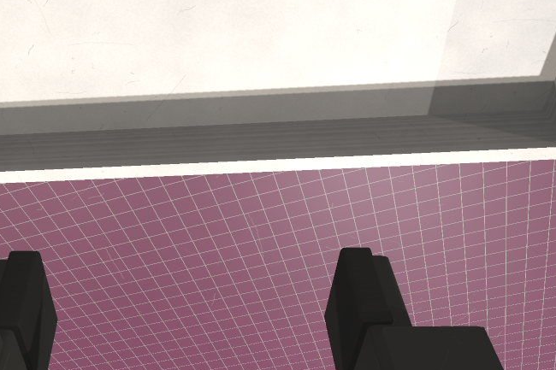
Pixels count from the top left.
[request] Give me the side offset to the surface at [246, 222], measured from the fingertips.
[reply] 2.9 cm right
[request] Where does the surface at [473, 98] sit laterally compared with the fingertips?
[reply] 12.0 cm right
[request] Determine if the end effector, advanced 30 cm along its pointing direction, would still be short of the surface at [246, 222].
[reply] no
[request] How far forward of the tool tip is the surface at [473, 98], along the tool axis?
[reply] 12.2 cm
